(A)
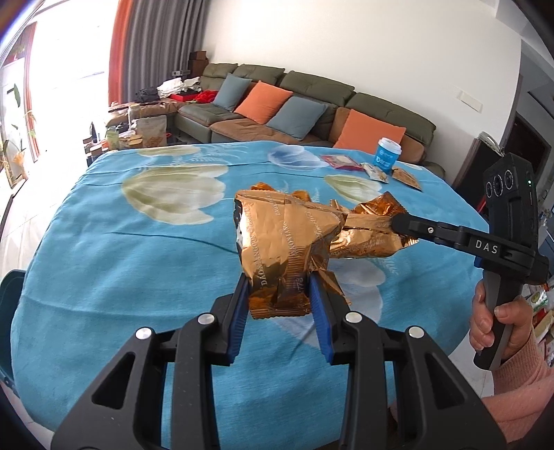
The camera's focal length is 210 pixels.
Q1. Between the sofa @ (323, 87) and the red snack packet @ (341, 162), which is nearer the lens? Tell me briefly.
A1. The red snack packet is nearer the lens.

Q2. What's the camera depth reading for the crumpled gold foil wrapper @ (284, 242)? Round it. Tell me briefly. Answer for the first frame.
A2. Approximately 5 inches.

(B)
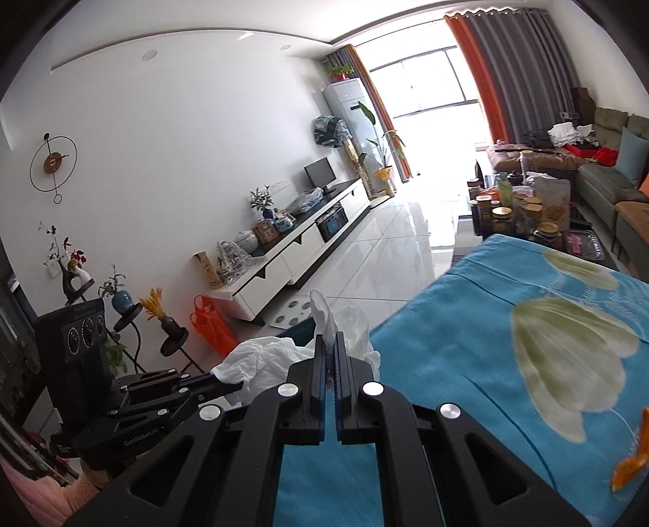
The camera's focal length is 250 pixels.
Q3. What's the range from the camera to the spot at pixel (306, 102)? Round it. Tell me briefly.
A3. I'd estimate 99 inches.

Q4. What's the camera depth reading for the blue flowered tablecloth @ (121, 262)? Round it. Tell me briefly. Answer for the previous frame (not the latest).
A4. Somewhere near 6 inches.

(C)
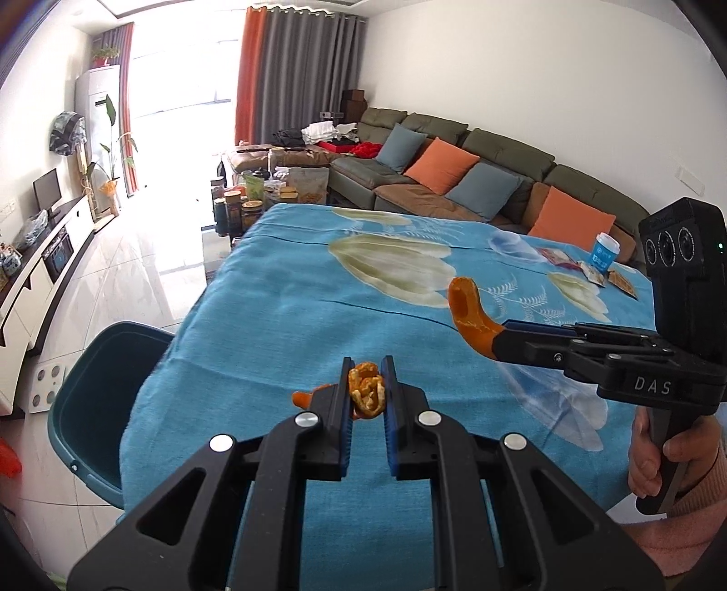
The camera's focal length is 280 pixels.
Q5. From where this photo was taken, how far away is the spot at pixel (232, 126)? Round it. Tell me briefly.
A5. Somewhere near 105 inches.

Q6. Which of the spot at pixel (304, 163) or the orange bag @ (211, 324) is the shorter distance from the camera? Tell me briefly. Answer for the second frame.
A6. The orange bag @ (211, 324), it seems.

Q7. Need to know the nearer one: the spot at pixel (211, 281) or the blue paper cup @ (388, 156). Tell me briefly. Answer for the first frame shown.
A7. I'd say the spot at pixel (211, 281).

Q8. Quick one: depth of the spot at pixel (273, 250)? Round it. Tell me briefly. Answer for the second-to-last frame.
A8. Somewhere near 70 inches.

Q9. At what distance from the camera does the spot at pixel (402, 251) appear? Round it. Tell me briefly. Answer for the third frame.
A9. Around 14 inches.

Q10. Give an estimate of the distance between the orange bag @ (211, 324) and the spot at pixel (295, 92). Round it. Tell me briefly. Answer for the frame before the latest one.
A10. Straight line: 108 inches.

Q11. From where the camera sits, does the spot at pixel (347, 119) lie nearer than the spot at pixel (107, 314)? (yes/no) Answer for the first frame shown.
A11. no

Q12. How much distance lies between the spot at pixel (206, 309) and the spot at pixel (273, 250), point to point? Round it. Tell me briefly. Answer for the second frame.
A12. They're about 25 inches apart.

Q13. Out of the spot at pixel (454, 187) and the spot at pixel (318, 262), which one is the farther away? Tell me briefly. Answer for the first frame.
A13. It would be the spot at pixel (454, 187).

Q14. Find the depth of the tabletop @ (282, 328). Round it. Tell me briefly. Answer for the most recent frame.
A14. 9 inches.

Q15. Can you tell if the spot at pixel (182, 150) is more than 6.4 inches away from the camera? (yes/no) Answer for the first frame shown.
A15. yes

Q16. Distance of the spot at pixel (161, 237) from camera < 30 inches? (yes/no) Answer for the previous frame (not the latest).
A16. no

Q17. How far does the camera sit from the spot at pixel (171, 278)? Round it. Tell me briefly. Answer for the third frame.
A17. It's about 54 inches away.

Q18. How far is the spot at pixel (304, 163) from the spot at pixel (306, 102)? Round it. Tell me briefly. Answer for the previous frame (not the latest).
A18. Just about 37 inches.

